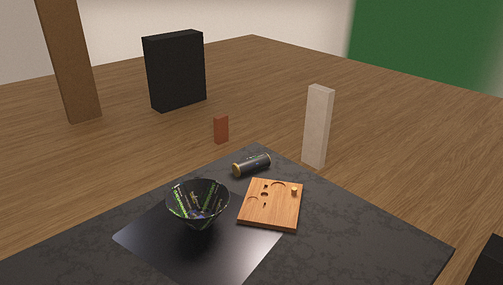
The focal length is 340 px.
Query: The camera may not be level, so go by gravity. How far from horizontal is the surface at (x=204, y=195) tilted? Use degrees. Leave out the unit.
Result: 59
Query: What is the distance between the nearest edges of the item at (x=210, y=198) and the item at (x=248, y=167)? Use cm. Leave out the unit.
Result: 15.0
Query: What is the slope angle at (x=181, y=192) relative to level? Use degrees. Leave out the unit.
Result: 60
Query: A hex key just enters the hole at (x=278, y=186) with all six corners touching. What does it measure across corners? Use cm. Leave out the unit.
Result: 4.9
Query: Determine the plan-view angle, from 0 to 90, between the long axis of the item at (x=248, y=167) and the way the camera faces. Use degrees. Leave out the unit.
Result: 56
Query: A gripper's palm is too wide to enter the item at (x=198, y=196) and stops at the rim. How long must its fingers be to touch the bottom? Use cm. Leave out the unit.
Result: 8.4
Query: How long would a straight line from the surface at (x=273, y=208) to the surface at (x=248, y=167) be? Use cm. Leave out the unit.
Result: 19.4
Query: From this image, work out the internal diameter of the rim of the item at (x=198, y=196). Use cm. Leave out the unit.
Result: 17.1
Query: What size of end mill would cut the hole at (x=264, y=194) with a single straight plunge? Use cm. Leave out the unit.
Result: 2.4
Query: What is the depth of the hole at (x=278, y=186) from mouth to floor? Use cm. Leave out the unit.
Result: 0.6
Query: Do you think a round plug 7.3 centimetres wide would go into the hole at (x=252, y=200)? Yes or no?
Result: no
